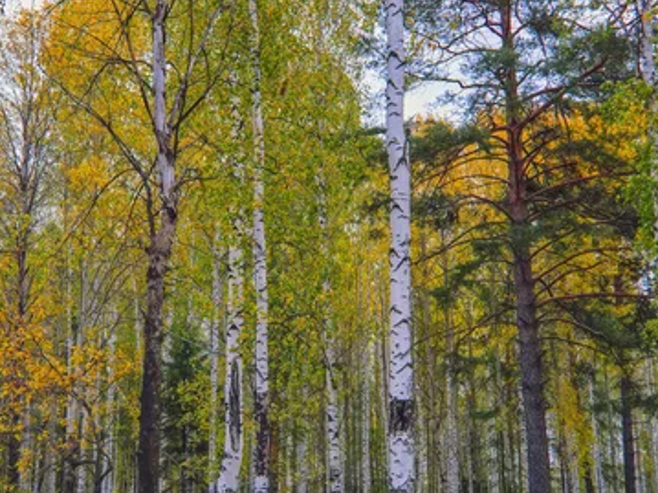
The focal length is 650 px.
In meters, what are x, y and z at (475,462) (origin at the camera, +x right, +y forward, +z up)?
(5.62, 26.28, -8.45)

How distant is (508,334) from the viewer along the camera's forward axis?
19455mm

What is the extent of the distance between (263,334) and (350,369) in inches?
629

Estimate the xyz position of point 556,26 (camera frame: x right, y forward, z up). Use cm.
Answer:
(358, 1091, 352)

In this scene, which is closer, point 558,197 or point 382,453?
point 558,197

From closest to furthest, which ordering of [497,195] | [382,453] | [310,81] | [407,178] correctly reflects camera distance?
[407,178] → [310,81] → [497,195] → [382,453]

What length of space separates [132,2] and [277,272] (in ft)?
16.1

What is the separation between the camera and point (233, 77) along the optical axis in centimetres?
960

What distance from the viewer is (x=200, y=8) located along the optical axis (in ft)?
32.5

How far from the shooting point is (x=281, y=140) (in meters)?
9.54

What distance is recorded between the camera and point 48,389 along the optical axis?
1076 cm

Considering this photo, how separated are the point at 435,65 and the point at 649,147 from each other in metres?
3.58

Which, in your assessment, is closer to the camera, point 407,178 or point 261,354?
point 407,178

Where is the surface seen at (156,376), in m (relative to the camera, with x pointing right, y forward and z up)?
(-1.80, 6.59, -1.36)

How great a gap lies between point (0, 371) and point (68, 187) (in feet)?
14.2

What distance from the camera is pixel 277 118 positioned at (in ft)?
32.3

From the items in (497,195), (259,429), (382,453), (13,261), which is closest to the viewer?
(259,429)

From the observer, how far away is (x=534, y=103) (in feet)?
41.1

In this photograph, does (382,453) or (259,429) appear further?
(382,453)

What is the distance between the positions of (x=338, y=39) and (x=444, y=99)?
3230mm

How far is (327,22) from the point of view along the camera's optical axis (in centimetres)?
1362

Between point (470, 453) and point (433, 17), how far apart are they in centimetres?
1462

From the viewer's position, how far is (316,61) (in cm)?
1261
